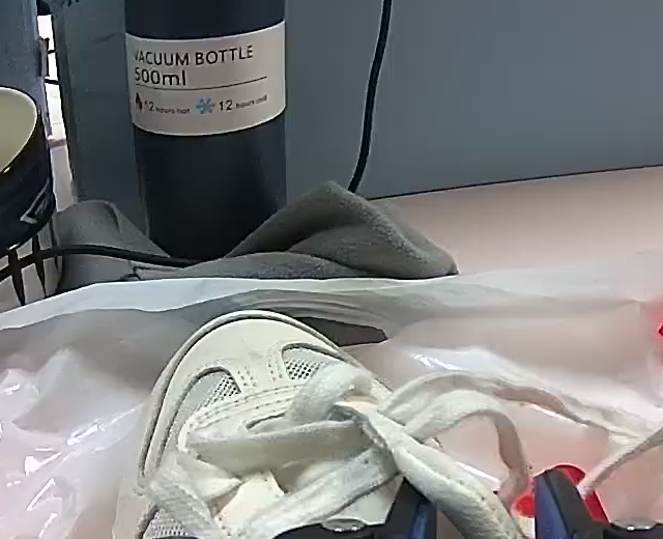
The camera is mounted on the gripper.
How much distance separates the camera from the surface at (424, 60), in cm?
39.8 centimeters.
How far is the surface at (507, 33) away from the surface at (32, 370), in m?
0.292 meters.
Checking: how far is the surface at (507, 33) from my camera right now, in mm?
401 millimeters.
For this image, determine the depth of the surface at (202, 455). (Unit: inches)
6.4 inches.
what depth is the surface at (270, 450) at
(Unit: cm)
16.1 centimeters.
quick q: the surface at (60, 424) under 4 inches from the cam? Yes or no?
No.
